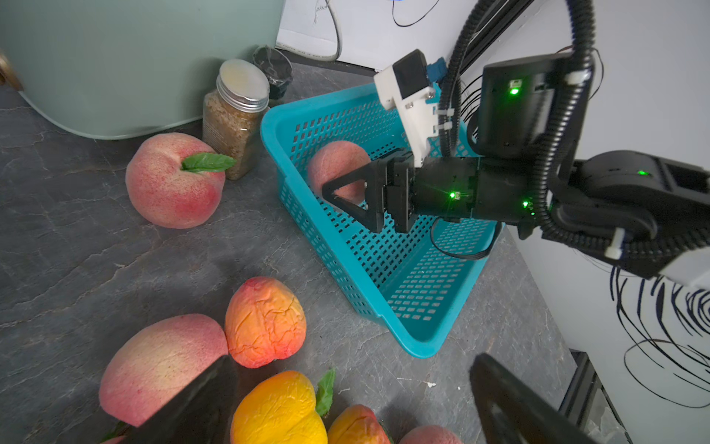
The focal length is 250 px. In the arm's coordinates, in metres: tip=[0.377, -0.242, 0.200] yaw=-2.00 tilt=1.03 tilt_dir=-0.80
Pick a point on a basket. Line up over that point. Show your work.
Basket: pixel (405, 285)
Spot straight below the gripper: (264, 361)
Gap right in the picture ≈ 0.183 m
Gap up in the picture ≈ 0.084 m
Picture right, in the arm's axes = (cos(yaw), sin(yaw)) = (cos(-2.00), sin(-2.00)) = (-0.416, -0.909)
Picture up, in the arm's axes = (-sin(yaw), cos(yaw)) = (0.909, -0.416)
Move = gap right × picture right + gap up × picture up = 0.183 × (-0.416, -0.909) + 0.084 × (0.909, -0.416) = (0.000, -0.201) m
Target = tip + move = (0.377, -0.242) + (0.000, -0.201) = (0.377, -0.443) m
Length of the move = √(0.000² + (-0.201)²) = 0.201 m
Lined up before the move (within 0.02 m)? 0.201 ≥ 0.02, so no
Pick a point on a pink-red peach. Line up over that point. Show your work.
Pink-red peach: pixel (176, 347)
Spot straight below the gripper: (264, 361)
Gap right in the picture ≈ -0.063 m
Gap up in the picture ≈ 0.008 m
Picture right, in the arm's axes = (cos(yaw), sin(yaw)) = (cos(-2.00), sin(-2.00)) = (-0.416, -0.909)
Picture up, in the arm's axes = (-sin(yaw), cos(yaw)) = (0.909, -0.416)
Move = gap right × picture right + gap up × picture up = -0.063 × (-0.416, -0.909) + 0.008 × (0.909, -0.416) = (0.033, 0.054) m
Target = tip + move = (0.377, -0.242) + (0.033, 0.054) = (0.410, -0.188) m
Length of the move = √(0.033² + 0.054²) = 0.063 m
Lined up before the move (within 0.02 m)? 0.063 ≥ 0.02, so no
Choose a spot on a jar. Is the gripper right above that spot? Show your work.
Jar: pixel (235, 105)
Spot straight below the gripper: (264, 361)
Gap right in the picture ≈ -0.064 m
Gap up in the picture ≈ 0.184 m
Picture right, in the arm's axes = (cos(yaw), sin(yaw)) = (cos(-2.00), sin(-2.00)) = (-0.416, -0.909)
Picture up, in the arm's axes = (-sin(yaw), cos(yaw)) = (0.909, -0.416)
Move = gap right × picture right + gap up × picture up = -0.064 × (-0.416, -0.909) + 0.184 × (0.909, -0.416) = (0.194, -0.018) m
Target = tip + move = (0.377, -0.242) + (0.194, -0.018) = (0.571, -0.260) m
Length of the move = √(0.194² + (-0.018)²) = 0.195 m
Lined up (within 0.02 m)? 0.195 ≥ 0.02, so no
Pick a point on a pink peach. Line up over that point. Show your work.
Pink peach: pixel (341, 156)
Spot straight below the gripper: (264, 361)
Gap right in the picture ≈ 0.049 m
Gap up in the picture ≈ 0.195 m
Picture right, in the arm's axes = (cos(yaw), sin(yaw)) = (cos(-2.00), sin(-2.00)) = (-0.416, -0.909)
Picture up, in the arm's axes = (-sin(yaw), cos(yaw)) = (0.909, -0.416)
Move = gap right × picture right + gap up × picture up = 0.049 × (-0.416, -0.909) + 0.195 × (0.909, -0.416) = (0.157, -0.126) m
Target = tip + move = (0.377, -0.242) + (0.157, -0.126) = (0.534, -0.368) m
Length of the move = √(0.157² + (-0.126)²) = 0.201 m
Lined up before the move (within 0.02 m)? 0.201 ≥ 0.02, so no
